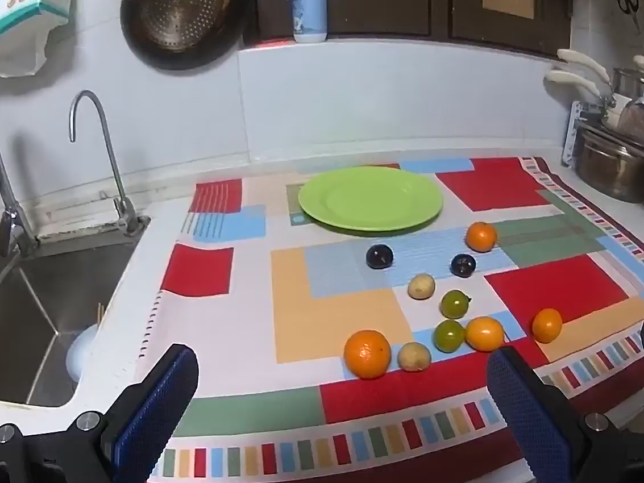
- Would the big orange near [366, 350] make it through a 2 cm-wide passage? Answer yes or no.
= no
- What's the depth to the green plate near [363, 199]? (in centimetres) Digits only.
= 54.1
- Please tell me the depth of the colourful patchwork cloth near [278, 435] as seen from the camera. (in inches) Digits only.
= 9.2
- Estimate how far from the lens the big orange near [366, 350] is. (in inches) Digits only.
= 10.4
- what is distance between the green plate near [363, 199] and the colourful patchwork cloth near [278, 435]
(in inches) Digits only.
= 15.2
